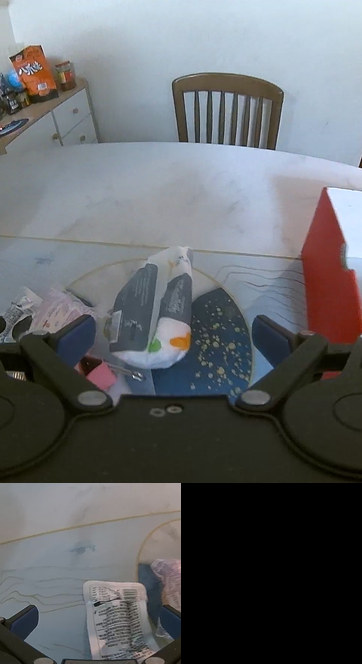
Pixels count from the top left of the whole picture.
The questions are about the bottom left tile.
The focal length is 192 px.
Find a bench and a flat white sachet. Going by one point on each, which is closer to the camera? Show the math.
Bench: at (51, 499), depth: about 31.4 cm
Flat white sachet: at (118, 618), depth: about 18.2 cm
Compare the depths: 18.2 < 31.4
Answer: flat white sachet
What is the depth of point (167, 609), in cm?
12.3
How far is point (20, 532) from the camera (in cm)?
26.6
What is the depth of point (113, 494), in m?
0.331
